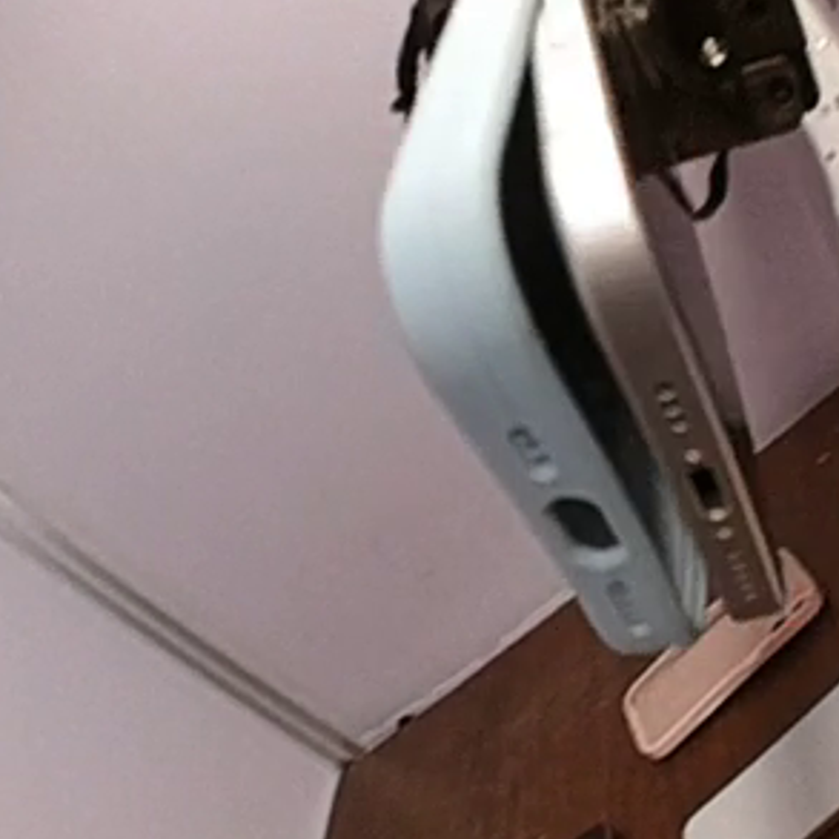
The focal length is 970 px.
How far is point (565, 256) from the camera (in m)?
0.087
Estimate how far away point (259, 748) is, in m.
0.978
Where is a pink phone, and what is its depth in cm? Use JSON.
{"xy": [723, 671], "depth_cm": 59.0}
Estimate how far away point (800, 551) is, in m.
0.615
